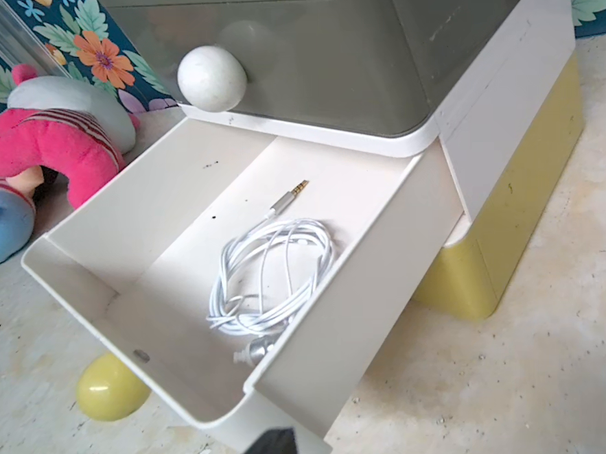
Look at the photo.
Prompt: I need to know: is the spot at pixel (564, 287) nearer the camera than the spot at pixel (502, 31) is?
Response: No.

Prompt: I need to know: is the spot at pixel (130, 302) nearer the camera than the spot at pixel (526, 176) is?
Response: No.

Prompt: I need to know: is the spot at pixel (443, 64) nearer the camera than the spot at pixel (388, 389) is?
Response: Yes.

